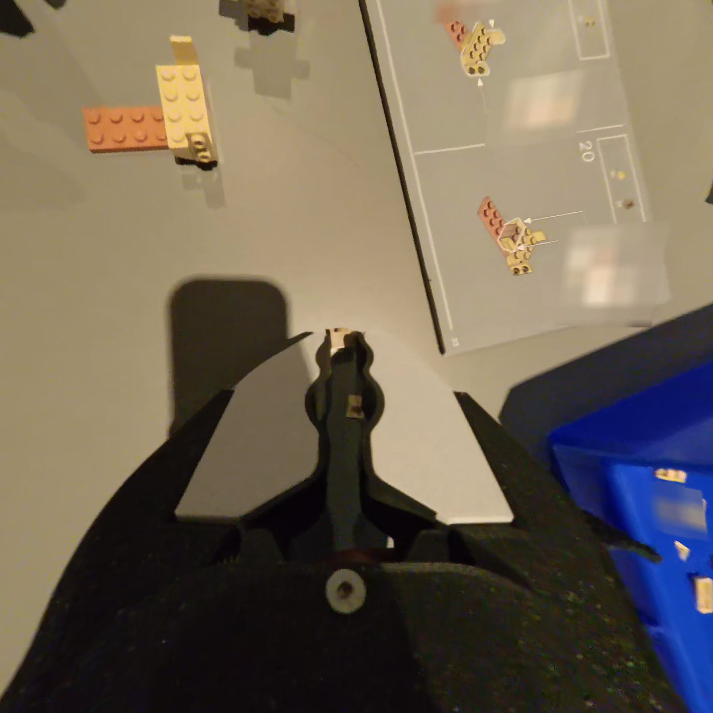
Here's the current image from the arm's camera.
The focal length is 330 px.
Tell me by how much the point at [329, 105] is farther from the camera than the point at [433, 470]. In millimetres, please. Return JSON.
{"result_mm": 80}
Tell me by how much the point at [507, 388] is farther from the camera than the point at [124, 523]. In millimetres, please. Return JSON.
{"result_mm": 104}
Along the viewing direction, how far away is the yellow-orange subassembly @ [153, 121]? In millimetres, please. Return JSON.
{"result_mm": 136}
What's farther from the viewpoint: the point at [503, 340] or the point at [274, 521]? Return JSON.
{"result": "point at [503, 340]"}
